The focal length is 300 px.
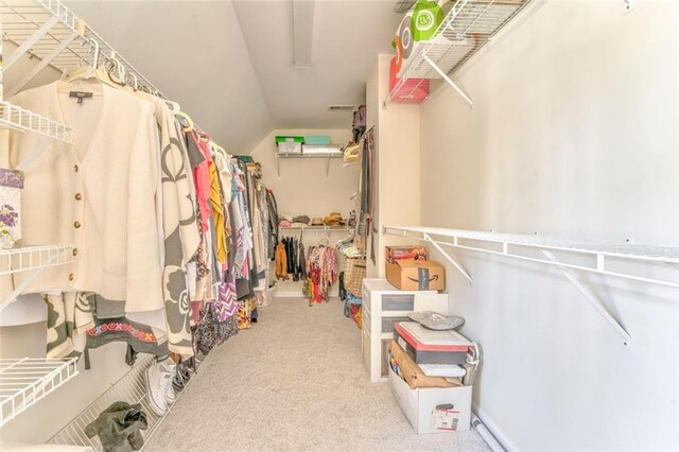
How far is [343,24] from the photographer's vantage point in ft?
6.87

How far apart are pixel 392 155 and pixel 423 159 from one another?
0.89ft

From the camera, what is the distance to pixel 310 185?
4.62 metres

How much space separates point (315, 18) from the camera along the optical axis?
2014 millimetres

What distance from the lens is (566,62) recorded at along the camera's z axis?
3.65 ft

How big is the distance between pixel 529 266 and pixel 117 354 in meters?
2.14

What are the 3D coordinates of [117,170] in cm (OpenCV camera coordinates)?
(-72, -18, 96)

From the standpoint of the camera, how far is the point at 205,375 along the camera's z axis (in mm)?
2219

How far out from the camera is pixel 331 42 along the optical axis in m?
2.30

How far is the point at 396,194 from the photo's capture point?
2.61 metres

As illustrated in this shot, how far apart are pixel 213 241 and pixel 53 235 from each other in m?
0.54

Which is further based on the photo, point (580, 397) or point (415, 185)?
point (415, 185)

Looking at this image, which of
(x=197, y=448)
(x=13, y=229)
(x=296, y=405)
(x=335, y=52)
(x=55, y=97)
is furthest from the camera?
(x=335, y=52)

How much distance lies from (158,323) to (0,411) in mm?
421

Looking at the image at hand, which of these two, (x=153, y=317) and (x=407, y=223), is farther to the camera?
(x=407, y=223)

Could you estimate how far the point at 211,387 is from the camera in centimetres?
206

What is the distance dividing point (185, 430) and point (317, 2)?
2.63 m

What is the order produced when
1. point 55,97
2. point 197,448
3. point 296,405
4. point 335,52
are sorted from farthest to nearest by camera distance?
1. point 335,52
2. point 296,405
3. point 197,448
4. point 55,97

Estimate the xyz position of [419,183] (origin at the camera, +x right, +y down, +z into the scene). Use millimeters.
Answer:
(703, -377, 2611)

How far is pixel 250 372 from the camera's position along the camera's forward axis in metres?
2.27

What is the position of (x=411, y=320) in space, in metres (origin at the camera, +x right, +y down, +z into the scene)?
(0.48, 0.64, 2.01)

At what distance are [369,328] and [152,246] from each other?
164 cm
